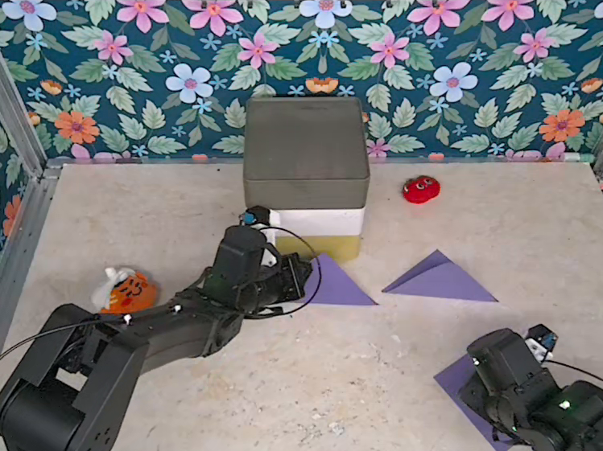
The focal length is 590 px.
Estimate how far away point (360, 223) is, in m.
0.998
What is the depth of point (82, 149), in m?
1.242
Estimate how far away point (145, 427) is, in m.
0.891
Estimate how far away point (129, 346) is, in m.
0.512
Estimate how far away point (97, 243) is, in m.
1.108
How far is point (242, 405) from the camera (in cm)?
90.3
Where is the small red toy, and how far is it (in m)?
(423, 189), 1.141 m
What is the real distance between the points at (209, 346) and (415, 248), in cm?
52.2
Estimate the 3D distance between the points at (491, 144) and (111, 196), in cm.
79.1
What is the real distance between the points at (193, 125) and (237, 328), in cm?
55.4
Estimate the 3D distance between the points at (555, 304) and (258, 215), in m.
0.549
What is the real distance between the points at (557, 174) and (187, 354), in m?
0.918
